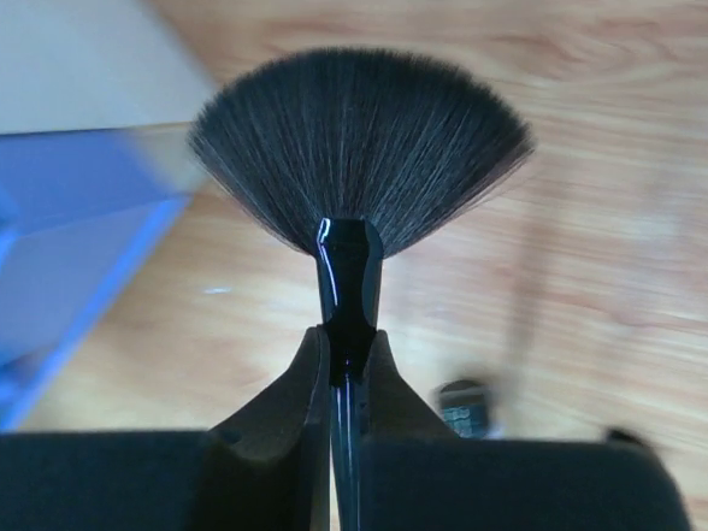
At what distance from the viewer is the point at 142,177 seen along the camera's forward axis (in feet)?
0.65

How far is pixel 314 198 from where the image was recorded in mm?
123

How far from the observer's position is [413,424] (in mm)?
79

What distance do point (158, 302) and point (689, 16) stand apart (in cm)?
32.5

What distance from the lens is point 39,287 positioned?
0.617 ft

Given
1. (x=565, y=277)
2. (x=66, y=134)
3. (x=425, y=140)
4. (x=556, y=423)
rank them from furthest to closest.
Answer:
1. (x=556, y=423)
2. (x=565, y=277)
3. (x=66, y=134)
4. (x=425, y=140)

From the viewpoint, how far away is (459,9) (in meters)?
0.23

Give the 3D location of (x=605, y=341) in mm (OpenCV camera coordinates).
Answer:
(121, 37, 244)

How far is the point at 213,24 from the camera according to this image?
27.5 centimetres

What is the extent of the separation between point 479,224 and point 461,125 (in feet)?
0.46

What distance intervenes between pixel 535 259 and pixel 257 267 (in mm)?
158

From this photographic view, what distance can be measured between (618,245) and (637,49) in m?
0.08

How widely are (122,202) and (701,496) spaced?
29.4cm

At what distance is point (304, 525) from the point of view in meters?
0.06

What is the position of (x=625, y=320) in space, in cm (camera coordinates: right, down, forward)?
(12.8, 2.6, 23.8)

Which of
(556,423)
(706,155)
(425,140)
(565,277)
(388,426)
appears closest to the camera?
(388,426)

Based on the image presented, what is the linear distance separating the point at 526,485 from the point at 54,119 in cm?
20.3

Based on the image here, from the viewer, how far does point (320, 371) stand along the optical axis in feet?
0.34

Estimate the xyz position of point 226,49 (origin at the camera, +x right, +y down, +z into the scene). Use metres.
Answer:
(-0.067, -0.114, 0.276)

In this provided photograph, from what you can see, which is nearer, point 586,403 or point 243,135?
point 243,135

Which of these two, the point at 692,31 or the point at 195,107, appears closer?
the point at 692,31

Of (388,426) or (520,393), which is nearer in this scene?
(388,426)

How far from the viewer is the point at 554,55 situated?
0.718 feet
